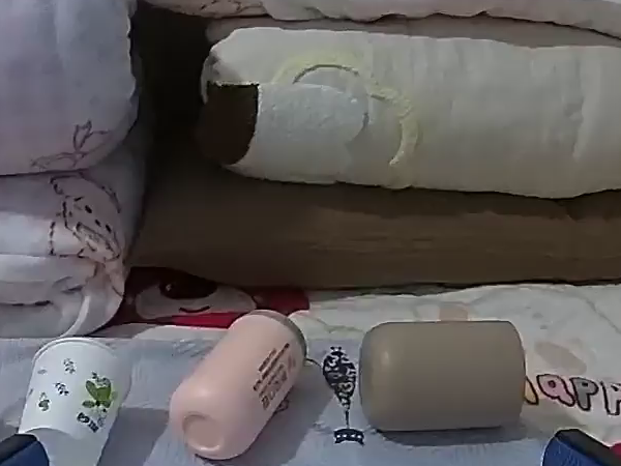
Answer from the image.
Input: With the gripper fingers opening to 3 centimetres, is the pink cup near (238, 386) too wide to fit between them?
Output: yes
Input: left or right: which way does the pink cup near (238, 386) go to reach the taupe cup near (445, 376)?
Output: right
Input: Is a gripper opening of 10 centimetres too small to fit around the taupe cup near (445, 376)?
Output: no
